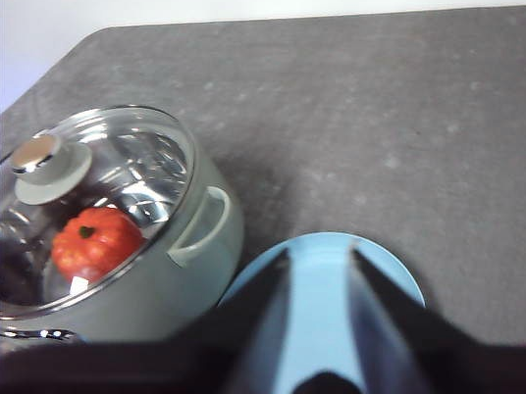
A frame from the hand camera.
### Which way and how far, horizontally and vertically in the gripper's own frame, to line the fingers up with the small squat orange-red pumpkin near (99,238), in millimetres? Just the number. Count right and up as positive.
-203, -133

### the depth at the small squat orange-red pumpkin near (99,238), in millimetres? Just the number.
412

